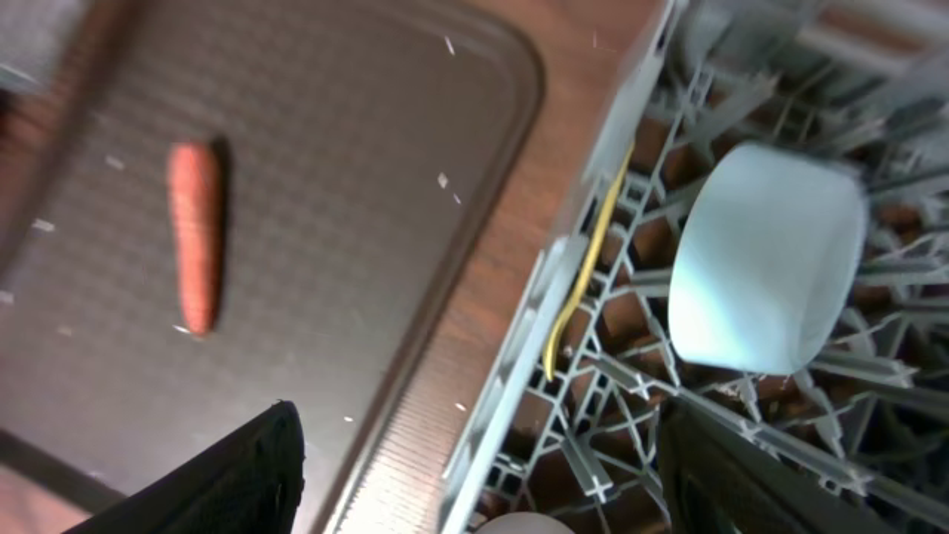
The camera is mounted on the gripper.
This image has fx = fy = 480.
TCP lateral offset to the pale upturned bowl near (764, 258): right: 0.123 m
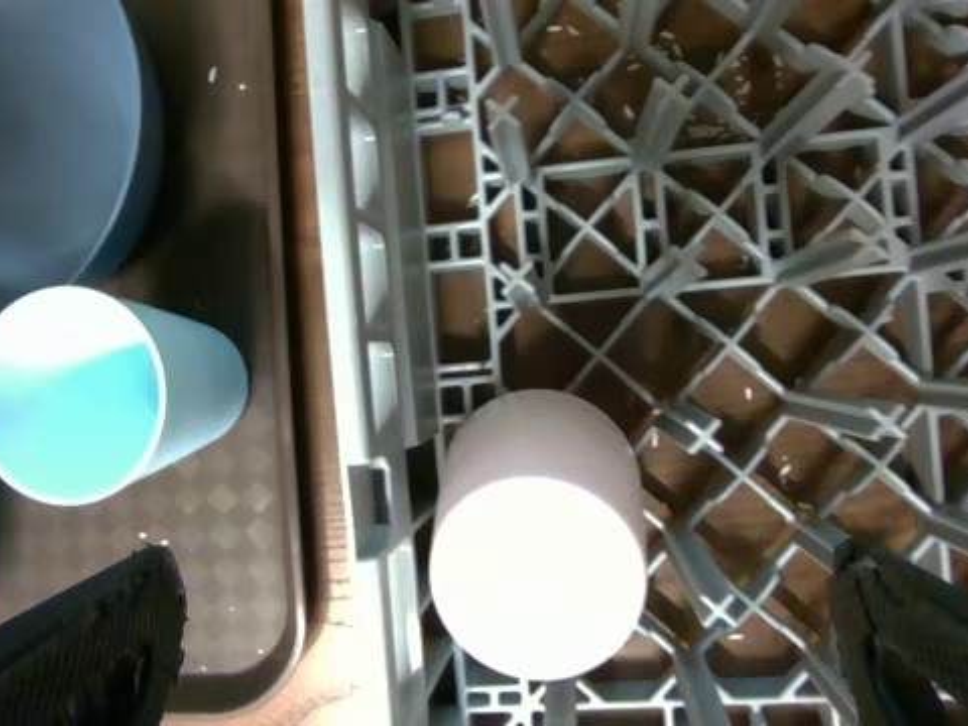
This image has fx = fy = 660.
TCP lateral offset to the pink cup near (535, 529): right: 0.011 m
